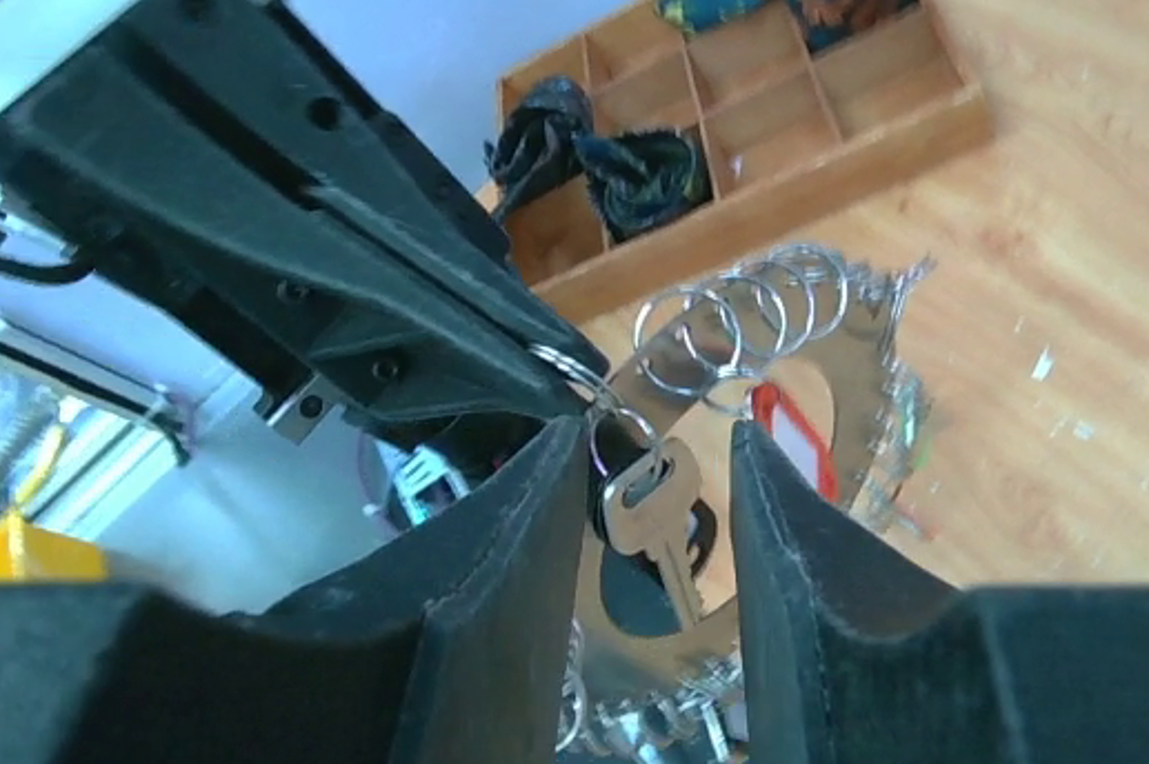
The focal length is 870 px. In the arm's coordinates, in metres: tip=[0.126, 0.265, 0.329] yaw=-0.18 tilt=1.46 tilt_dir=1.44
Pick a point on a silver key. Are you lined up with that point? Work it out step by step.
Silver key: at (654, 527)
Going straight down, the gripper lands at: (990, 722)
Error right in the image ≈ -0.020 m
Error up in the image ≈ 0.000 m
Image right, in the arm's axes = (cos(yaw), sin(yaw)) = (cos(-0.18), sin(-0.18)) = (0.984, -0.179)
Image up, in the arm's axes = (-sin(yaw), cos(yaw)) = (0.179, 0.984)
Move = error right × image right + error up × image up = -0.020 × (0.984, -0.179) + 0.000 × (0.179, 0.984) = (-0.020, 0.004) m
Target = tip + move = (0.126, 0.265) + (-0.020, 0.004) = (0.106, 0.269) m
Length of the move = √((-0.020)² + 0.004²) = 0.02040 m
Lined up (within 0.02 m)? 0.02040 ≥ 0.02, so no
